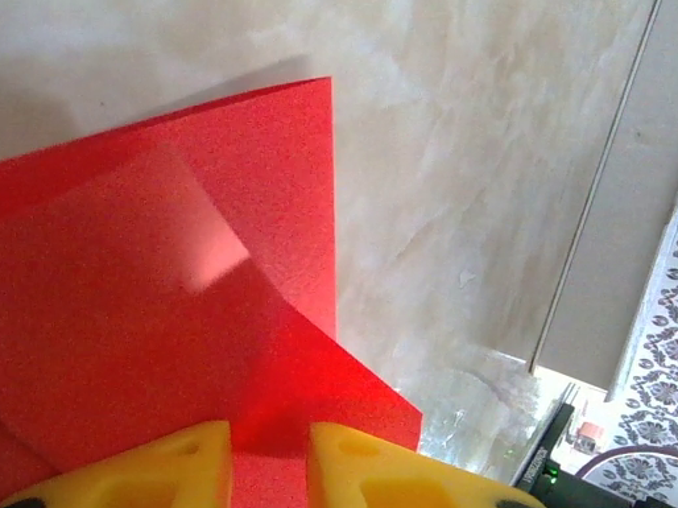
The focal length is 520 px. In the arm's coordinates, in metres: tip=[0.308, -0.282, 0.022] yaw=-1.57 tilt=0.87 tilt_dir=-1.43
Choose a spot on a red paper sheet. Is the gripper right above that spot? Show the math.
Red paper sheet: at (86, 298)
Going straight down, the gripper lands at: (266, 445)
Offset right in the image ≈ -0.028 m
Offset up in the image ≈ 0.038 m
Image right, in the arm's axes = (cos(yaw), sin(yaw)) = (cos(-1.57), sin(-1.57)) = (0.001, -1.000)
Image up, in the arm's axes = (-sin(yaw), cos(yaw)) = (1.000, 0.001)
Move = offset right × image right + offset up × image up = -0.028 × (0.001, -1.000) + 0.038 × (1.000, 0.001) = (0.038, 0.028) m
Target = tip + move = (0.308, -0.282) + (0.038, 0.028) = (0.346, -0.254) m
Distance to move = √(0.038² + 0.028²) = 0.047 m
Lined up (within 0.02 m)? 0.047 ≥ 0.02, so no
